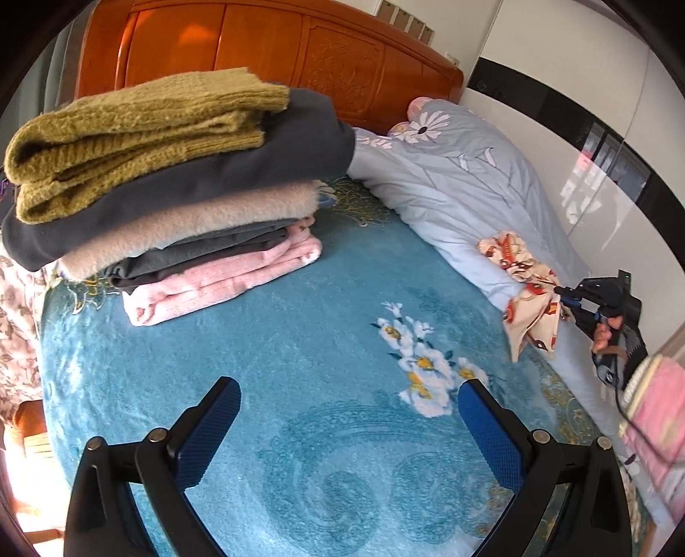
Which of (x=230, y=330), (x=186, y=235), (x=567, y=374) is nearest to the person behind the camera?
(x=186, y=235)

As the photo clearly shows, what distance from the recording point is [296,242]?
39.9cm

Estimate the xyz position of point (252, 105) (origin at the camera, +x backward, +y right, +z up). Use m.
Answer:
(-0.172, -0.081, 0.170)

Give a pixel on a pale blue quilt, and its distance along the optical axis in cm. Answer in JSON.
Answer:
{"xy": [463, 171], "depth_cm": 73.4}

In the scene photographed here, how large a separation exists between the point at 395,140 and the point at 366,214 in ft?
1.494

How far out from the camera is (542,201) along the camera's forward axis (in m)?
0.771

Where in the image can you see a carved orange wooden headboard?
(266,46)

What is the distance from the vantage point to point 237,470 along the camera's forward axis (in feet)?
0.670

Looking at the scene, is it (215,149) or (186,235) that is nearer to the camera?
(215,149)

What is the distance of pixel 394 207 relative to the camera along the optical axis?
0.634m

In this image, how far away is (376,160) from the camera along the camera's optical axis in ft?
2.191

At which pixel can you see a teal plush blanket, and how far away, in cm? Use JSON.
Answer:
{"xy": [299, 342], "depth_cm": 33.0}

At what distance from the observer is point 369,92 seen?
0.843 metres

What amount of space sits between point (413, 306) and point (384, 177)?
398 millimetres

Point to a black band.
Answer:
[600, 142]

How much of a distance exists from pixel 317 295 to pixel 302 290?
2.5cm

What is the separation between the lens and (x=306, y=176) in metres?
0.254

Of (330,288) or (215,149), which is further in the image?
(330,288)

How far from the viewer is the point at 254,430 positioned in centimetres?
23.9

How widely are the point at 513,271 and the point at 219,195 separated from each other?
0.553 meters

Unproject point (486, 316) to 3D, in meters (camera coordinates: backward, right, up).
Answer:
(-0.476, 0.282, -0.032)
